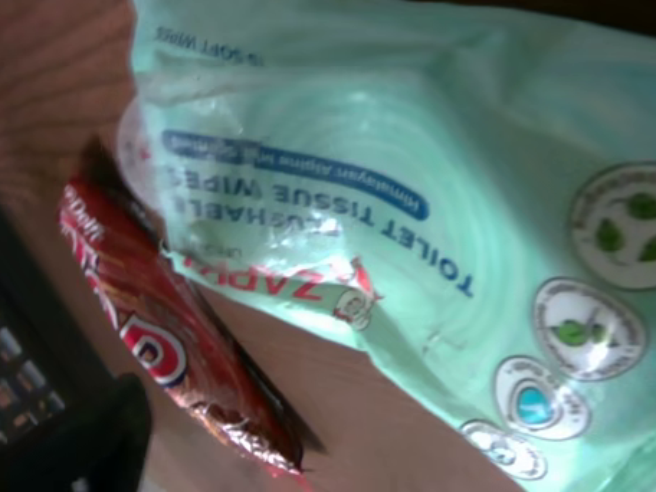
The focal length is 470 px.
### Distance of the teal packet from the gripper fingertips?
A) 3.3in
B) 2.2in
B

